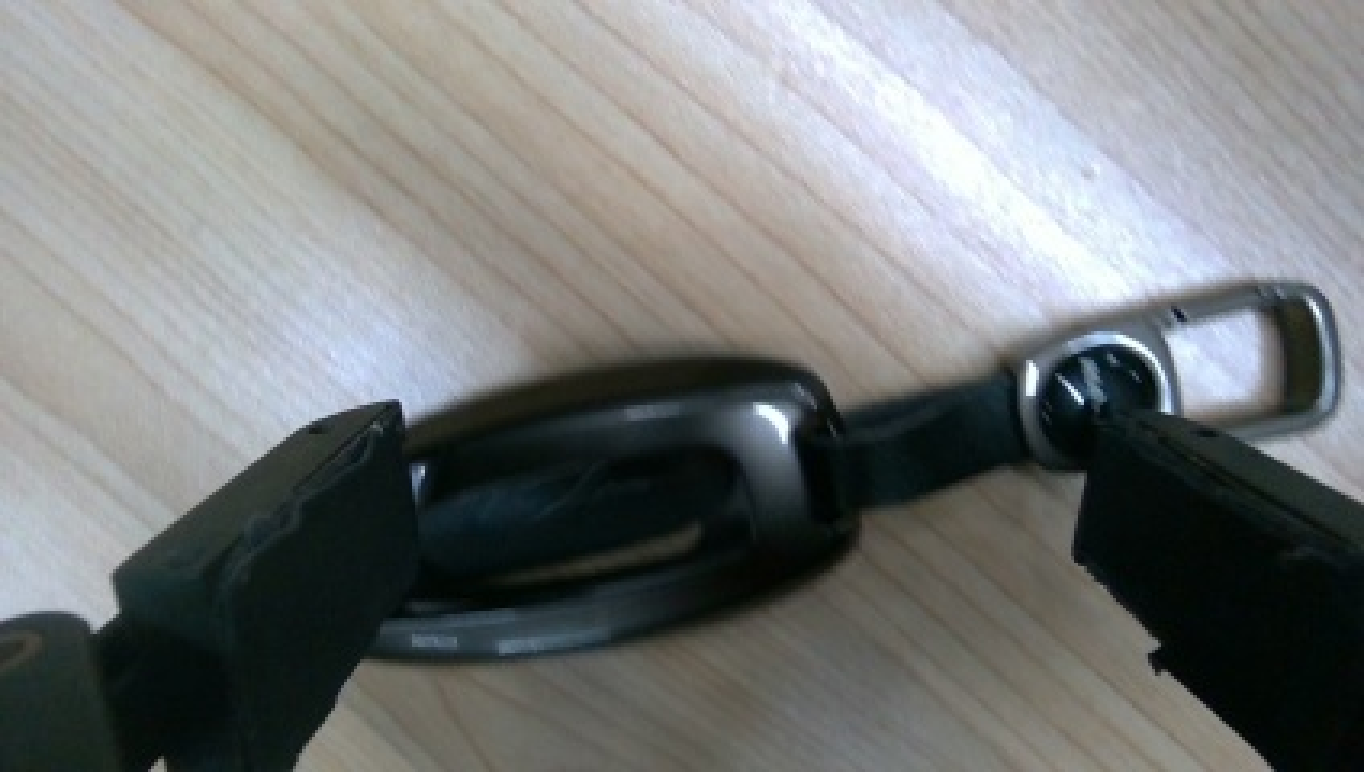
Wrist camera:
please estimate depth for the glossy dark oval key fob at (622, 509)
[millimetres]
111 mm
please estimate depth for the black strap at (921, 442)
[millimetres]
103 mm
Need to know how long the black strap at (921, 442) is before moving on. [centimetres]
3.1 cm
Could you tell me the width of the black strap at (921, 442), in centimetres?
1.4 cm
